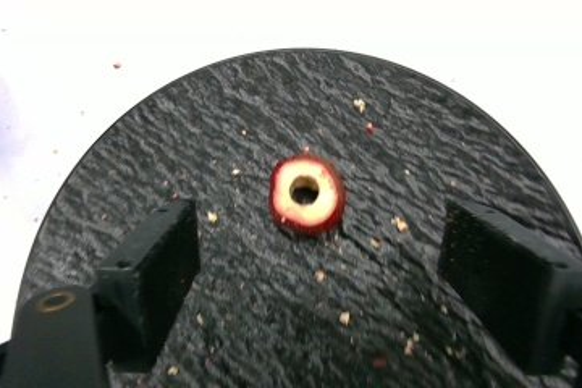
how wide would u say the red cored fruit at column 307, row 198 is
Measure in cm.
roughly 2.7 cm
